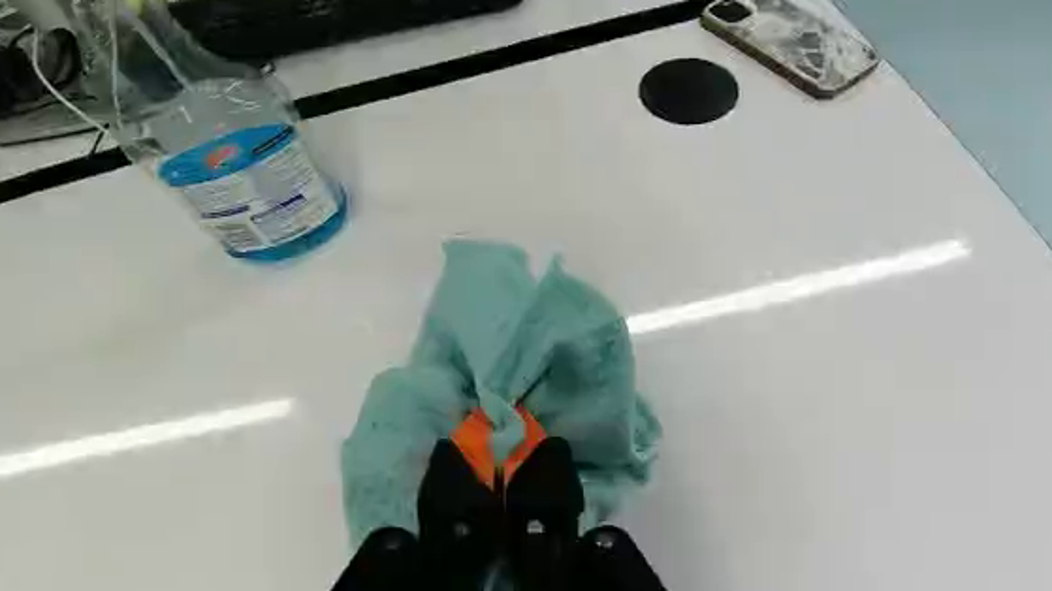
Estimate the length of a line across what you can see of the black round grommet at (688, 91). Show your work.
Real size ≈ 9.1 cm
Edge pixels: (638, 91), (738, 91)
Size in pixels = 738 - 638 = 100 px
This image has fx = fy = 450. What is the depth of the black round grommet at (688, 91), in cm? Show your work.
Depth = focal length · real size / size in pixels = 450 · 9.1 / 100 = 41.0 cm
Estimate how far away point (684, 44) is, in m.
0.454
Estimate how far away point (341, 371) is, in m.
0.339
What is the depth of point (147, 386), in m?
0.350
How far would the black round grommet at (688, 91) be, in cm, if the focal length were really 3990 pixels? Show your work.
Depth = focal length · real size / size in pixels = 3990 · 9.1 / 100 = 363.1 cm
